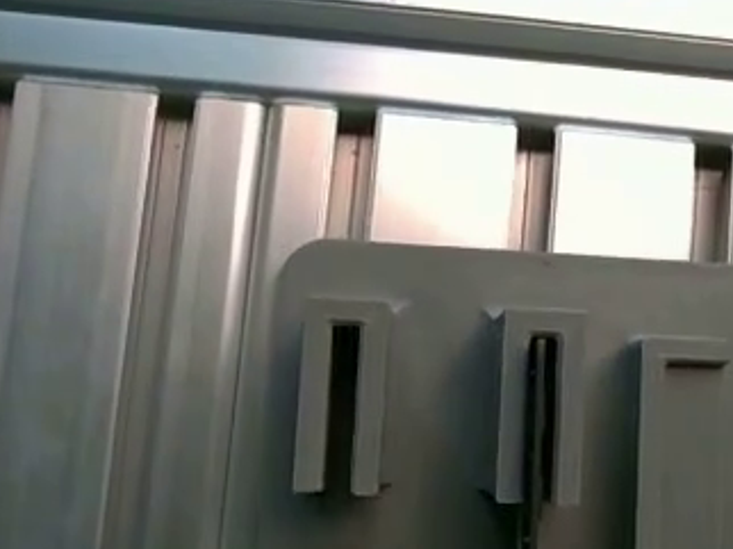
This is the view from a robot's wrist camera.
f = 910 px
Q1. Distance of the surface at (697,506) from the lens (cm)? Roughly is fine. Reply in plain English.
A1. Measured from the camera, the surface at (697,506) is 17 cm away.

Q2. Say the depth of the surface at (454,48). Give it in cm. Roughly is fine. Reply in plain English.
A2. The surface at (454,48) has a depth from the camera of 20 cm.

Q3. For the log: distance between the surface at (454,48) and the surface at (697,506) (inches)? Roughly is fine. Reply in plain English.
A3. The segment joining the surface at (454,48) and the surface at (697,506) has a length of 4 in.

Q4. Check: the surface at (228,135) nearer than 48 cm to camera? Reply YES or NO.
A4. YES.

